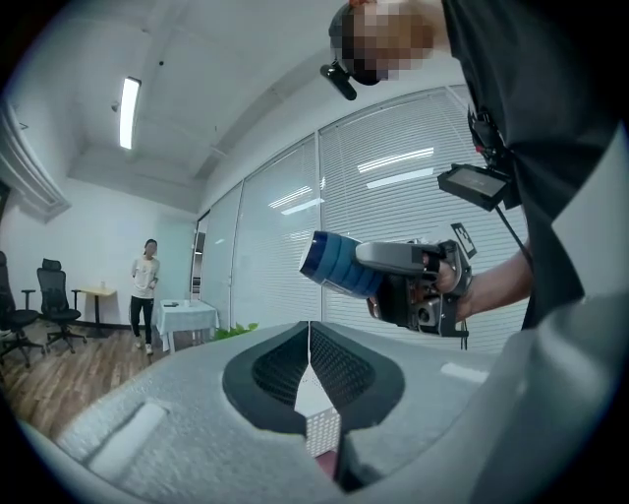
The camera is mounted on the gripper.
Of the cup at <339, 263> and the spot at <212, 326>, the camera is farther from the spot at <212, 326>.
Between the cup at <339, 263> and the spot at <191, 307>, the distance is 2080 mm.
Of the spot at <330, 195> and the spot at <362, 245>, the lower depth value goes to the spot at <362, 245>.
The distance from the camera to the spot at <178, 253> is 2516 mm.
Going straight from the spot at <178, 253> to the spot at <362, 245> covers 3695 mm.
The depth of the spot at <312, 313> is 857 mm.
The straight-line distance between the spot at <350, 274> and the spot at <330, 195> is 862 mm.
